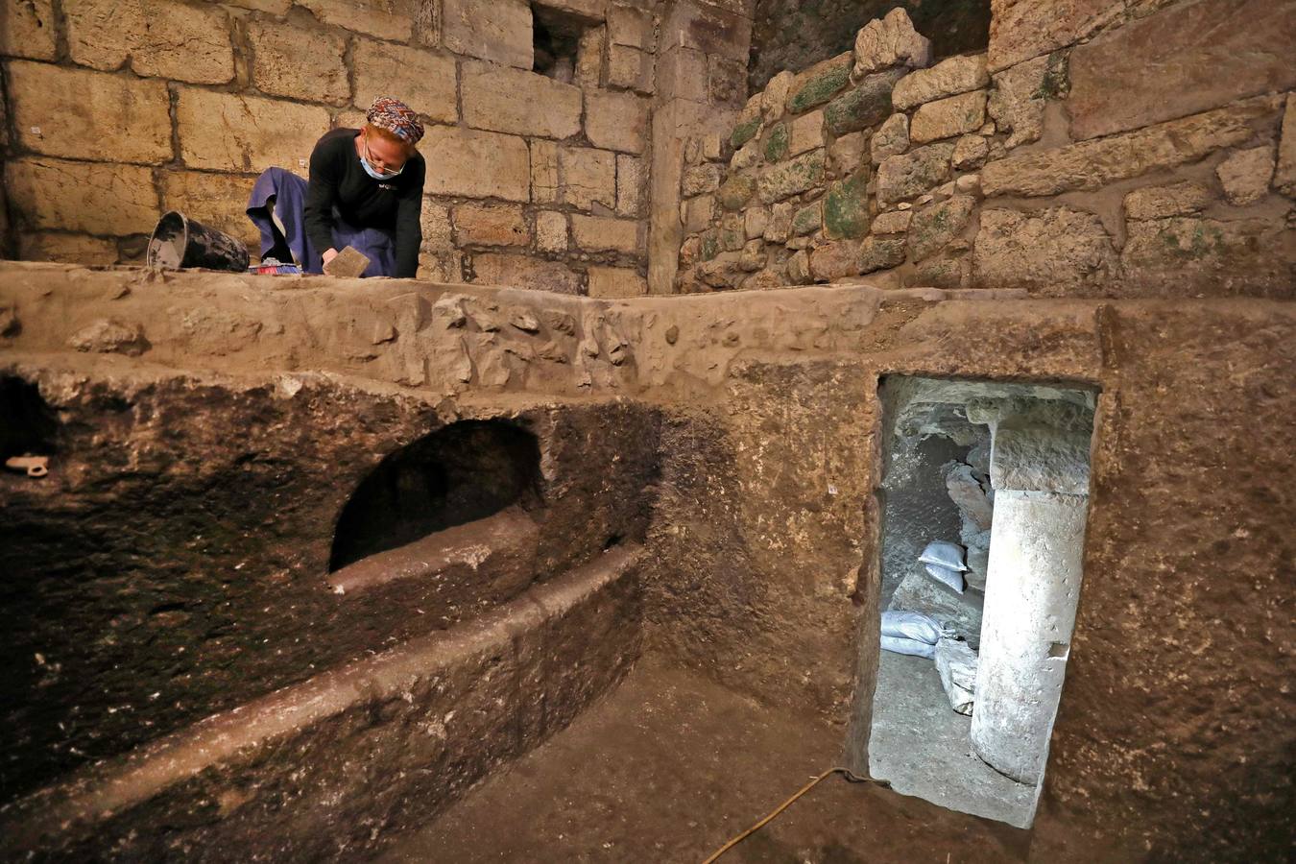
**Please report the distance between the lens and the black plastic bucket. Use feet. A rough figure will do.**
8 feet

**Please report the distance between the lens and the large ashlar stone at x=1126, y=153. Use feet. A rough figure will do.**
8 feet

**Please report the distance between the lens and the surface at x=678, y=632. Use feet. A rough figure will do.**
9 feet

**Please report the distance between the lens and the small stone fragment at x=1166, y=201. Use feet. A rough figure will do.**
8 feet

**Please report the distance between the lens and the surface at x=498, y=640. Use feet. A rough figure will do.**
7 feet

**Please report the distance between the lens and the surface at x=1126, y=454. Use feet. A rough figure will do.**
6 feet

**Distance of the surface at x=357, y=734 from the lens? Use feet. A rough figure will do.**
6 feet

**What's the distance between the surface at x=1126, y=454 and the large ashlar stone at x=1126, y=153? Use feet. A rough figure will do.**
4 feet

